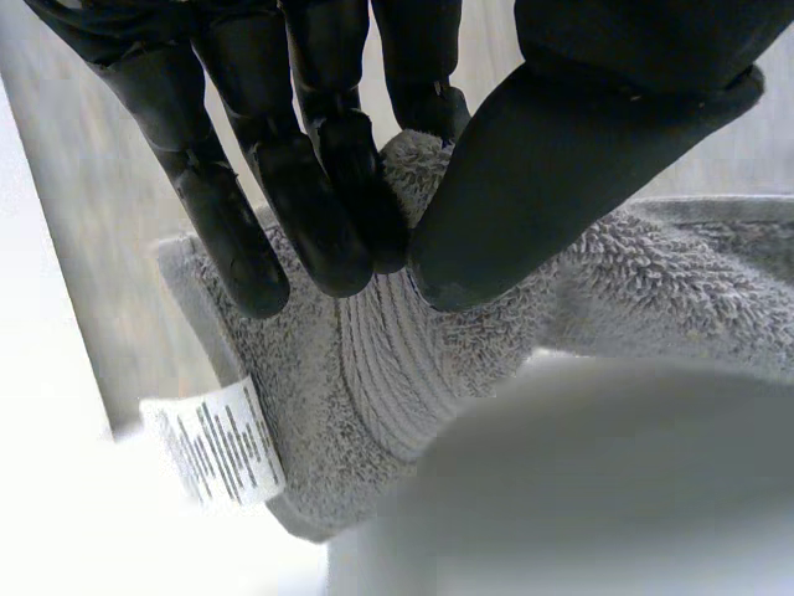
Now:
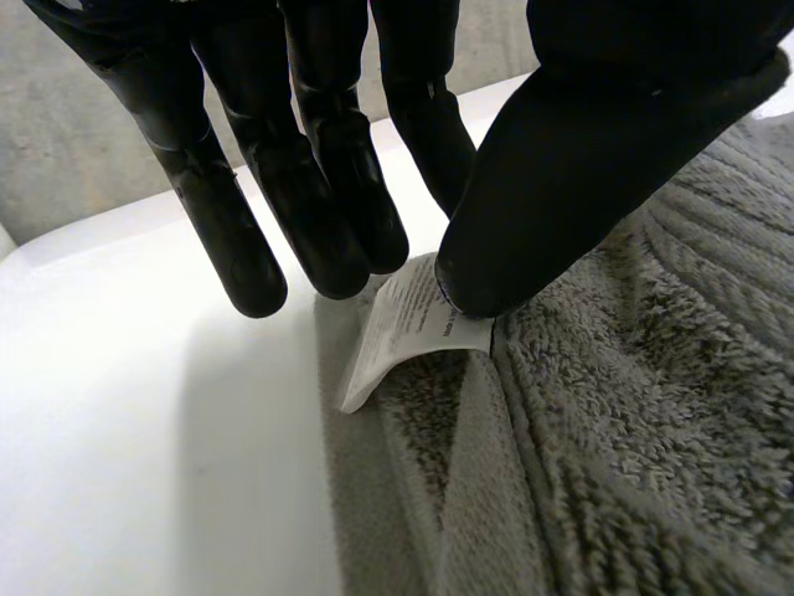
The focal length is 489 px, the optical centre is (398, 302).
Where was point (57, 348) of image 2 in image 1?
[126, 570]
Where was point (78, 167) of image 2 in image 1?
[175, 377]
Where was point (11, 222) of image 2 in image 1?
[115, 416]
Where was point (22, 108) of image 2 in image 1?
[149, 334]
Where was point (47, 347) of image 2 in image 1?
[119, 566]
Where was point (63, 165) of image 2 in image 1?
[165, 376]
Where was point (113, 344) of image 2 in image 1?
[167, 577]
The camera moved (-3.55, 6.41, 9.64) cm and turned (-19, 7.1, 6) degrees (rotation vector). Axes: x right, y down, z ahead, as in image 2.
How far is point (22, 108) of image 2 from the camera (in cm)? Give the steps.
Match in image 1: (149, 334)
Lens distortion: small
Without the rotation = (149, 334) rotated by (19, -7.1, -6) degrees = (55, 198)
Parallax in y = 198 - 108 = 90 px
Pixels from centre = 198 - 302 = -104 px
Depth = (focal length * move down - pixels from centre * move ahead) / parallax = (489 * 6.41 - (-104) * 9.64) / 90 = (3134.49 - (-1002.56)) / 90 = 4137.05 / 90 = 46.0 cm
